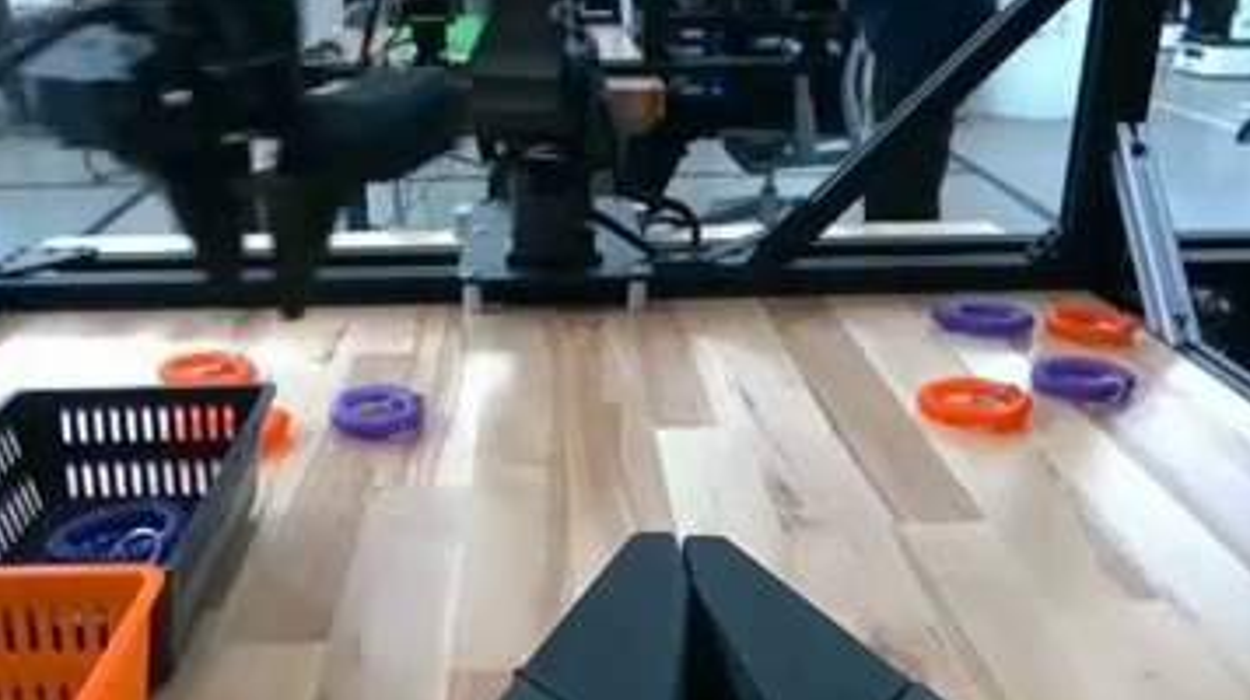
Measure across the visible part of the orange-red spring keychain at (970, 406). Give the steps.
Physical span ~ 5.5 cm
Edges: (919, 406), (1031, 406)
Span in pixels = 1031 - 919 = 112 px
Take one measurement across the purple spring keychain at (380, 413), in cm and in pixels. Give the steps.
Physical span ~ 4.5 cm
Edges: (334, 413), (421, 413)
Span in pixels = 421 - 334 = 87 px
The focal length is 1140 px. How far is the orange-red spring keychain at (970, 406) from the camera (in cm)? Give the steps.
Depth = focal length * physical span / span in pixels = 1140 * 5.5 / 112 = 56.0 cm
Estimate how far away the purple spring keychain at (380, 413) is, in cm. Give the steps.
Depth = focal length * physical span / span in pixels = 1140 * 4.5 / 87 = 59.0 cm
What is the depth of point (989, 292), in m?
0.778
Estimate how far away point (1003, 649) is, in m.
0.398
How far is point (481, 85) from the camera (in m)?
0.672
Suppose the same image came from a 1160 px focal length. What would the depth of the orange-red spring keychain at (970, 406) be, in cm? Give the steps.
Depth = focal length * physical span / span in pixels = 1160 * 5.5 / 112 = 57.0 cm
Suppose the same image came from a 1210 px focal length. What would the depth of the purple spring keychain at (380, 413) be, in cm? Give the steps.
Depth = focal length * physical span / span in pixels = 1210 * 4.5 / 87 = 62.6 cm
